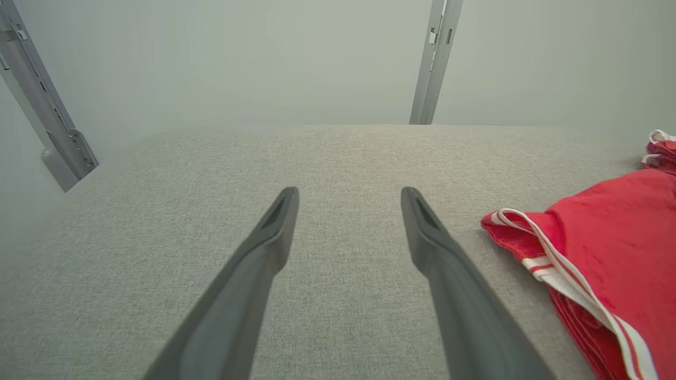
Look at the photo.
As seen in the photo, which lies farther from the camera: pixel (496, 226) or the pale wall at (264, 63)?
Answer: The pale wall at (264, 63).
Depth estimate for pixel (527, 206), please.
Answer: 27.2cm.
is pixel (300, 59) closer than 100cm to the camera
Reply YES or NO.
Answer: YES.
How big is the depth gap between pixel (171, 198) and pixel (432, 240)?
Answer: 19.6cm.
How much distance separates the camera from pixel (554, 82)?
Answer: 73.4cm.
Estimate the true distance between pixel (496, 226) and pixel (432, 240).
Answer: 19.0cm.
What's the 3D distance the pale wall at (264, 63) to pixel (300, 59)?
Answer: 9.4cm.
